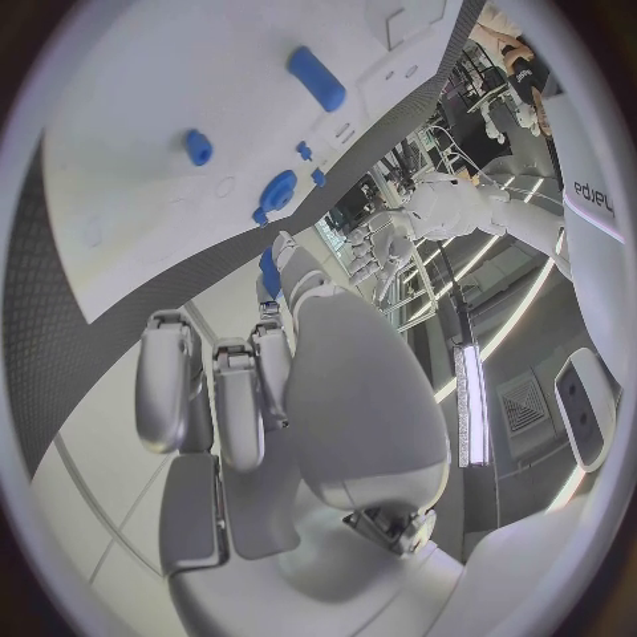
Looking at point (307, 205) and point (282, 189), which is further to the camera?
point (307, 205)

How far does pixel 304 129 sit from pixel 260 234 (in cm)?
24.4

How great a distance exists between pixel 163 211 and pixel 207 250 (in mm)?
143

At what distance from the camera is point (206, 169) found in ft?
0.349

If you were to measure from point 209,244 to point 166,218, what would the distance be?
0.359 feet

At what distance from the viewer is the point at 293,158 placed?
0.640 feet

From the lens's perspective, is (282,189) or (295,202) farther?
(295,202)

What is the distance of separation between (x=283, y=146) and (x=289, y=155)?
1.11 inches

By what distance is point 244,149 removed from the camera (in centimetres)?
12.1

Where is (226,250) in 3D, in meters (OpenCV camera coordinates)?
(-0.157, -0.099, 0.297)

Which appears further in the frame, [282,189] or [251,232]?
[251,232]

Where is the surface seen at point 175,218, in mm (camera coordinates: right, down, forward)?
(-119, -70, 120)

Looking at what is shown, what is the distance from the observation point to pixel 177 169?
83 mm

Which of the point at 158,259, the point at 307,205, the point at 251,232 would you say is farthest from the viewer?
the point at 307,205

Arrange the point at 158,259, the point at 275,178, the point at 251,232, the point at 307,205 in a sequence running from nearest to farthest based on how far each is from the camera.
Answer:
the point at 158,259 < the point at 275,178 < the point at 251,232 < the point at 307,205

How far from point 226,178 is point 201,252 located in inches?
4.95

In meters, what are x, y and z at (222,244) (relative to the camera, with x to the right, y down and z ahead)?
(-0.149, -0.097, 0.266)

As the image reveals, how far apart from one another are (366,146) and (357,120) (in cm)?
19.3

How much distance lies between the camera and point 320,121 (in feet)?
0.507

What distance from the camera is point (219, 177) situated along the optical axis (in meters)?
0.127

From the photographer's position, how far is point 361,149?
0.336m

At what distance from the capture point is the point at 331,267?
4.958 ft

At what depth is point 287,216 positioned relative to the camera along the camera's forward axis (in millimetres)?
409
